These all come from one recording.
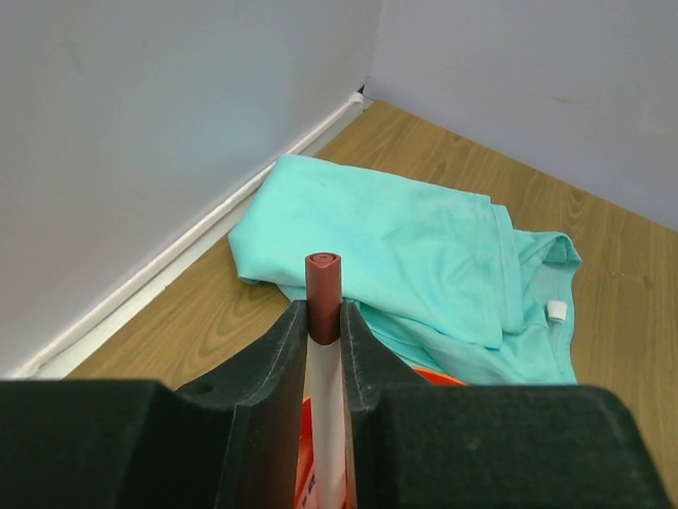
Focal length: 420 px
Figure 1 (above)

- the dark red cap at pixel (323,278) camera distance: 0.140 metres
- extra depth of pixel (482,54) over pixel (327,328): 0.381 metres
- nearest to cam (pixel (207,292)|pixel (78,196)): pixel (78,196)
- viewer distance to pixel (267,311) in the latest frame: 0.340 metres
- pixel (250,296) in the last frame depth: 0.347 metres
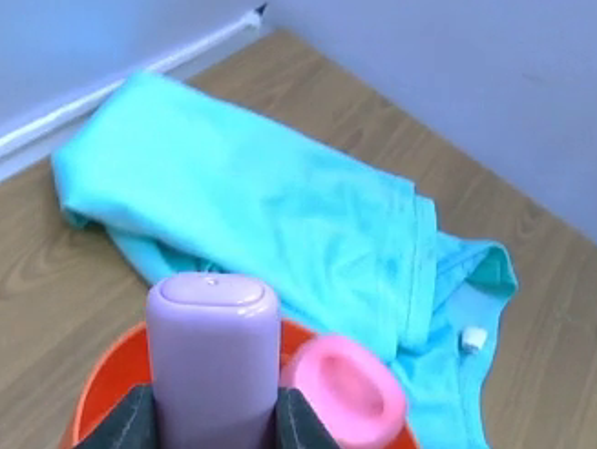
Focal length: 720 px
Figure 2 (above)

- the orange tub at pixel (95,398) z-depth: 0.267 metres
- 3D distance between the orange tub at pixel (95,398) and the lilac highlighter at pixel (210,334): 0.168 metres
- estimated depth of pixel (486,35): 0.677 metres
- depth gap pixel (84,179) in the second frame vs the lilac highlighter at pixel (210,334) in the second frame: 0.298 metres
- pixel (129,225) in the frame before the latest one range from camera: 0.324 metres
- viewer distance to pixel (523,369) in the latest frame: 0.507 metres
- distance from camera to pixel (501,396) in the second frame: 0.478 metres
